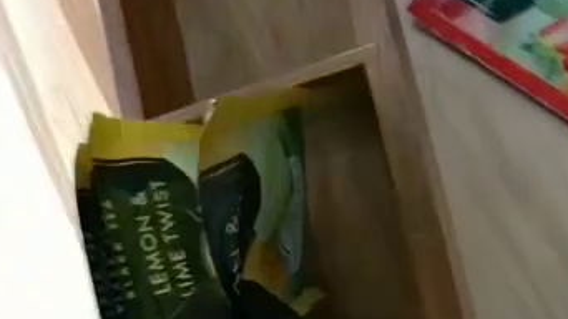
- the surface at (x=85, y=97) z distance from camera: 221 mm
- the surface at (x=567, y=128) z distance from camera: 164 mm
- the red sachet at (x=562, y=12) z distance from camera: 166 mm
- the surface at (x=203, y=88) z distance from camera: 192 mm
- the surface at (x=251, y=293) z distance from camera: 96 mm
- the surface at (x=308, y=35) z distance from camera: 182 mm
